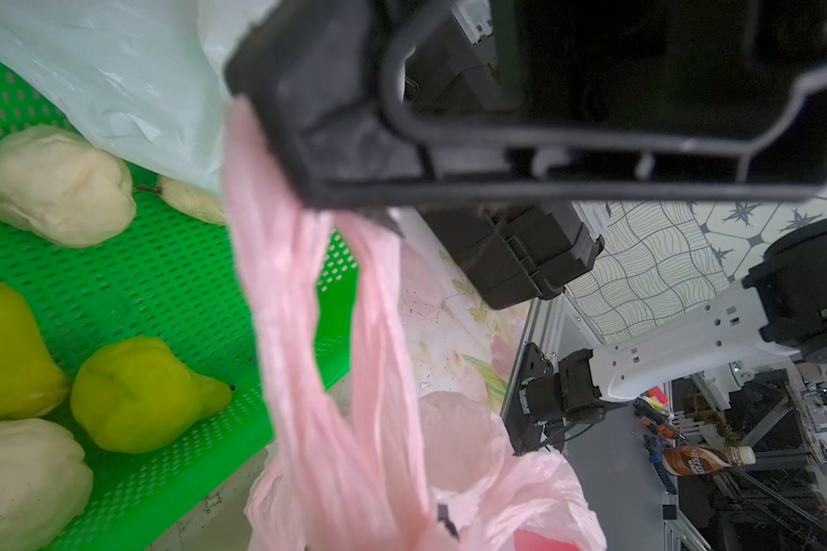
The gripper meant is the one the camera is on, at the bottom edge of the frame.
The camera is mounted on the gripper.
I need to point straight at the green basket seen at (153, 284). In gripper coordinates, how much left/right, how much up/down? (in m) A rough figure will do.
left: 0.23, down: 0.02

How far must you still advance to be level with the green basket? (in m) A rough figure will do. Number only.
0.23

